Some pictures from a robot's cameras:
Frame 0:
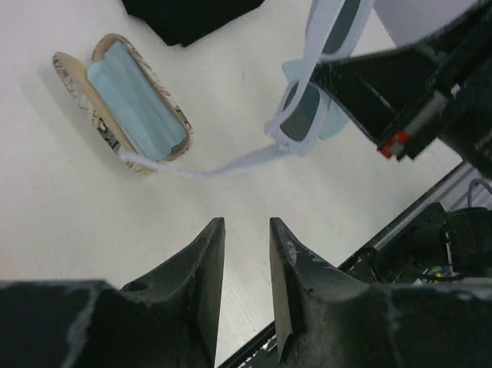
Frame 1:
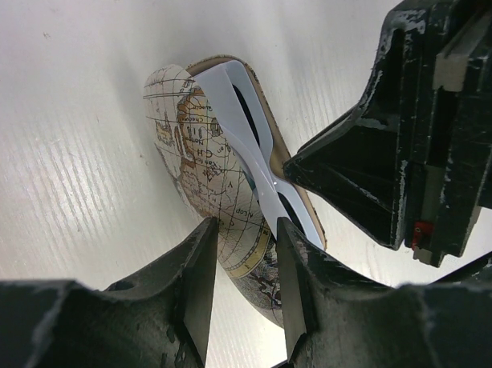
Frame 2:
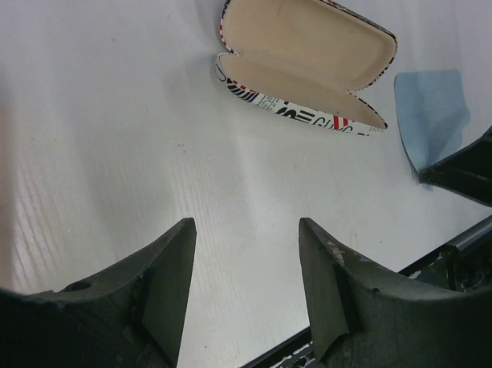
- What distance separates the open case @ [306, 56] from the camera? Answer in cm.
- Approx. 26.7 centimetres
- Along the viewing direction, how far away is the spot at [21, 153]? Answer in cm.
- Approx. 18.5 centimetres
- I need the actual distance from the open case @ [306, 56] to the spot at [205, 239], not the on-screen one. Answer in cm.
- Approx. 17.6 centimetres
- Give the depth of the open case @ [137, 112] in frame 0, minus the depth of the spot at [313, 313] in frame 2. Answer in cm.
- 25.7 centimetres
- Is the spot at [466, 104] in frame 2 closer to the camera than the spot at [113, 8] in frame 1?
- No
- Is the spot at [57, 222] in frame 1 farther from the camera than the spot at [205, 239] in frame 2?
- No
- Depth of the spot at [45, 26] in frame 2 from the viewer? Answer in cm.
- Approx. 18.8 centimetres
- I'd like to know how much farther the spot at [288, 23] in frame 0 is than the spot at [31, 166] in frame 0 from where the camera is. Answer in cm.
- Approx. 19.4 centimetres
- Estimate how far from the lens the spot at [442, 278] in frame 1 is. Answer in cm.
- Approx. 29.2 centimetres
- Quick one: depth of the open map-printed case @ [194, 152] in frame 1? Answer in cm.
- Approx. 13.2 centimetres
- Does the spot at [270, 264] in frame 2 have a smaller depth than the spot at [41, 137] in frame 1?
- No
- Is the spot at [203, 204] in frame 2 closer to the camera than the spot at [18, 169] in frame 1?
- No
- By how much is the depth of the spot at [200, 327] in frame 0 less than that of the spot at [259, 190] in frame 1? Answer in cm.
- 10.9 centimetres
